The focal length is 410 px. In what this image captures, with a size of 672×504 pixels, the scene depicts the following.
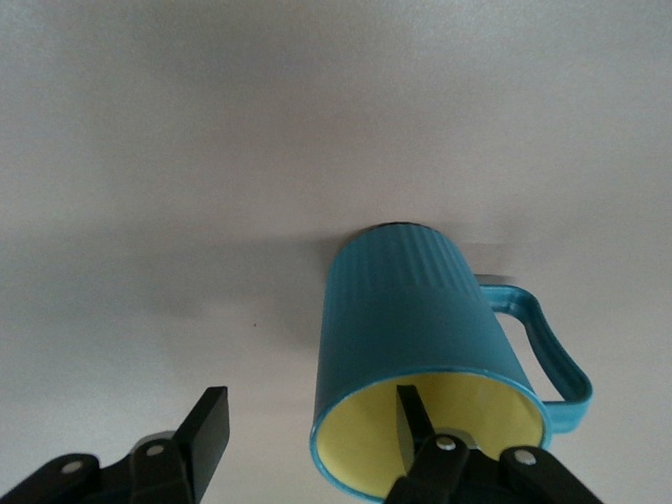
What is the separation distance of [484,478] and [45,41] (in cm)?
21.4

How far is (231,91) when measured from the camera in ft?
0.547

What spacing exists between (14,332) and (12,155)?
0.117m

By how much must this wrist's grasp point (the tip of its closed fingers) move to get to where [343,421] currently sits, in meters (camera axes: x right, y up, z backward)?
(0.013, -0.012, -0.009)

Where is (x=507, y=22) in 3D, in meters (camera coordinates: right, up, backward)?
(0.064, 0.088, -0.153)

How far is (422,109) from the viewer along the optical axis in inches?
6.70

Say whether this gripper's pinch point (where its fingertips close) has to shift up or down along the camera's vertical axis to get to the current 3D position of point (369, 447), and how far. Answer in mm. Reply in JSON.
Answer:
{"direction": "down", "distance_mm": 23}

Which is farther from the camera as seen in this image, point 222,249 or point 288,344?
point 288,344

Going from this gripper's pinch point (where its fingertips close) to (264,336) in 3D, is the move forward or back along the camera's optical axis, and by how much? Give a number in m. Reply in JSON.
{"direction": "forward", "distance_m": 0.075}

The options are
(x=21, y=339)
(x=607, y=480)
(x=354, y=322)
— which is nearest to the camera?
(x=354, y=322)

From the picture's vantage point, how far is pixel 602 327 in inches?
9.22

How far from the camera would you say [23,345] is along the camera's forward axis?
24.5cm

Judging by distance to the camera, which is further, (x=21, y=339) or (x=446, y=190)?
(x=21, y=339)

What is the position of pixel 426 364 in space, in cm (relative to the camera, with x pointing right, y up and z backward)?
(2.6, -3.3, -12.0)

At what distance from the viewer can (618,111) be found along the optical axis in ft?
0.558

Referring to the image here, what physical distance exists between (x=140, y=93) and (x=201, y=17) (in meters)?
0.041

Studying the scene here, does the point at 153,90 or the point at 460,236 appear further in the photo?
the point at 460,236

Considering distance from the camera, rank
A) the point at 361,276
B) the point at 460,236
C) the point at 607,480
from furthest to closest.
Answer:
the point at 607,480 > the point at 460,236 > the point at 361,276

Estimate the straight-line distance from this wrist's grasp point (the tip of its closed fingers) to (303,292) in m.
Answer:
0.070

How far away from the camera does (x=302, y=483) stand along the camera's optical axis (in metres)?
0.325

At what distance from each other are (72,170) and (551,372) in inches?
8.98

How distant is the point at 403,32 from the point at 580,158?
0.097 m

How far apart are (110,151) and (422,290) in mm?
149

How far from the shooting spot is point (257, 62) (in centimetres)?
16.1

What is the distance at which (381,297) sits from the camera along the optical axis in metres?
0.154

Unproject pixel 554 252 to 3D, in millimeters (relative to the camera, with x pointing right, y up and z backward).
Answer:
(111, 1, -208)

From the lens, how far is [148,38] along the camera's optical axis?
156mm
